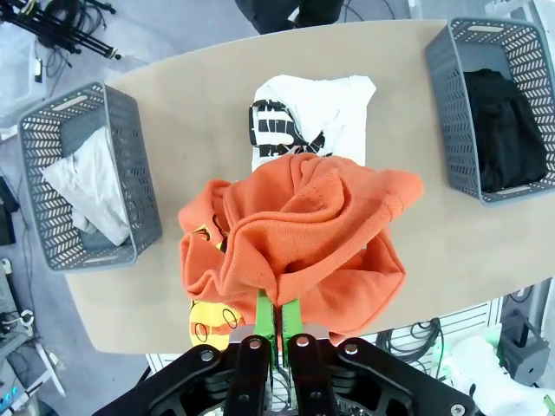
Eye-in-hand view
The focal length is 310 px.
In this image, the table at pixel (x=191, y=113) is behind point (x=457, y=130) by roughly 8.8 cm.
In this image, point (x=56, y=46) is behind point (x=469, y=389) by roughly 73.8 cm.
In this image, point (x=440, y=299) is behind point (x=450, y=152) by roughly 7.7 cm.
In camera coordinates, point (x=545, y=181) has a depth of 43.1 cm.
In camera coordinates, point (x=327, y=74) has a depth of 50.6 cm.
